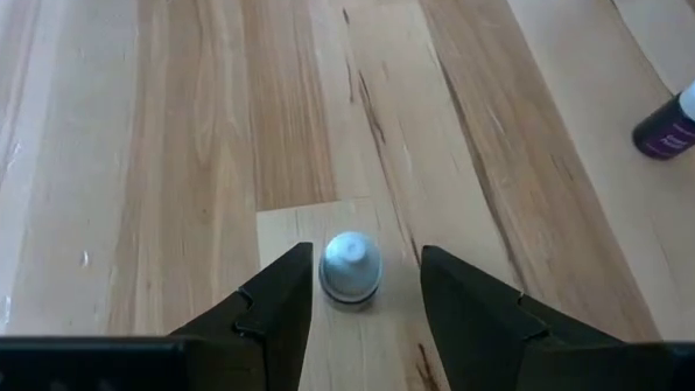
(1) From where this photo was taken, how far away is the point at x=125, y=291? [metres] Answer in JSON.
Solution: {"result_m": 0.131}
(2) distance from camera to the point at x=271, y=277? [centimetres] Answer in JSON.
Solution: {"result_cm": 8.0}
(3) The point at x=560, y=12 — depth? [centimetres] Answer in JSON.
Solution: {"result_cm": 18.7}
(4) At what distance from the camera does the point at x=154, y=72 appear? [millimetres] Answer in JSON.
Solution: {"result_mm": 169}
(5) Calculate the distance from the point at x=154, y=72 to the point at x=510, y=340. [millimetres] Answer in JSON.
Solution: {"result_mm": 175}
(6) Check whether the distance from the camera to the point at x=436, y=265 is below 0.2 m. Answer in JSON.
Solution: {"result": true}
